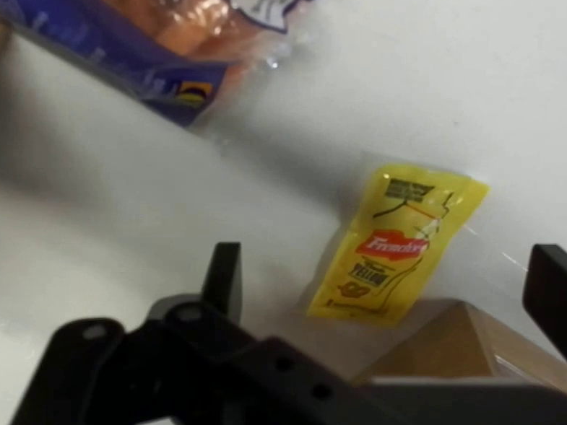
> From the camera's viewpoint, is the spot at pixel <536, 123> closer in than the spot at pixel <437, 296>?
yes
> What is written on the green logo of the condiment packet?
The logo is red rather than green, and it reads French's.
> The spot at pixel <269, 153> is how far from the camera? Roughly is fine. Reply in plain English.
That's 18 centimetres.
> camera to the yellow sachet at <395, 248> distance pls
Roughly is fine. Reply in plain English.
Maybe 20 centimetres.
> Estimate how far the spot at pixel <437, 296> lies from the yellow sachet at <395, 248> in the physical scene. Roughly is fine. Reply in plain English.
Close to 4 centimetres.
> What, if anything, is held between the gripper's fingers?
The gripper isn't holding anything; its fingers are apart.
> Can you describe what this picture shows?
A black robot gripper is over a white surface with a yellow French's mustard packet, part of a brown box, and a blue-and-clear plastic bag with orange contents.
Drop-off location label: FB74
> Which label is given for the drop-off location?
The drop-off location label is FB74.
